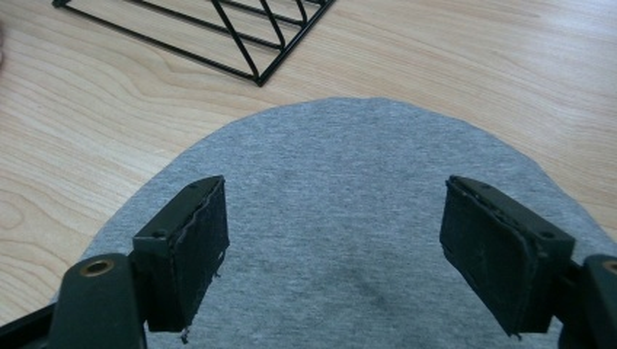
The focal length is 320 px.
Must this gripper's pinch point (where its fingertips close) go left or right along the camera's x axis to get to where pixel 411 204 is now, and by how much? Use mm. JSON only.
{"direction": "right", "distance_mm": 41}

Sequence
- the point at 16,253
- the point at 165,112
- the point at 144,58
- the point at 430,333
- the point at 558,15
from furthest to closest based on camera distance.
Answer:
the point at 558,15
the point at 144,58
the point at 165,112
the point at 16,253
the point at 430,333

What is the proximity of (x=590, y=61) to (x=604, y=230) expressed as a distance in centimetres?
12.8

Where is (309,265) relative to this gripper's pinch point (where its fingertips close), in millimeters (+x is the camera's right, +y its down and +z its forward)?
(-8, 33, 26)

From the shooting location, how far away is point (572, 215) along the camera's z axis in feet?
0.469

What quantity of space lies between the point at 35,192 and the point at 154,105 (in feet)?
0.249

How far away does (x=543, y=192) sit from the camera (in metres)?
0.149

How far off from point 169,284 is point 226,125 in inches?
4.80

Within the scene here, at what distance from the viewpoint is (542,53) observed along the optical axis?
21.5 cm

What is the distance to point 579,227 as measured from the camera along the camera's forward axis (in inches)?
5.54

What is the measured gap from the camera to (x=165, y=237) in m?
0.063

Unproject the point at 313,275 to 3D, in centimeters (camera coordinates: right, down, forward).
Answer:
(0.2, 4.4, 13.6)

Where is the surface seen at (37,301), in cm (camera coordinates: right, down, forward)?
(-11.5, 5.4, 13.4)

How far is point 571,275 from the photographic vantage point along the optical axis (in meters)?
0.064

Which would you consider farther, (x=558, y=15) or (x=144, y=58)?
(x=558, y=15)

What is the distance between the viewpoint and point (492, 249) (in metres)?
0.074

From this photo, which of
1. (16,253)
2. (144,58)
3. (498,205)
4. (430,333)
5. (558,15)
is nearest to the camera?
(498,205)

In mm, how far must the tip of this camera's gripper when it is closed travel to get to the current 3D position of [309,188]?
46

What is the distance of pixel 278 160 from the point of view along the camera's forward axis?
165mm

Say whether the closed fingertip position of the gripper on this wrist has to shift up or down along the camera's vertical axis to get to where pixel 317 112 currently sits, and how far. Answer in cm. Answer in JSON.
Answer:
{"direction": "up", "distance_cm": 4.2}

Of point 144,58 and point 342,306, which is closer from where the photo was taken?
point 342,306

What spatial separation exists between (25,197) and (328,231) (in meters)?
0.154

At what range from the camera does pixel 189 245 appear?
7.1cm

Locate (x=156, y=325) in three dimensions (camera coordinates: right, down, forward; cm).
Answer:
(-3.2, 3.2, 6.7)

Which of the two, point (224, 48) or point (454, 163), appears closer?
point (454, 163)

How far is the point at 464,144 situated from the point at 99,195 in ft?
0.626

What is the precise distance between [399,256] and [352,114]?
0.082 m
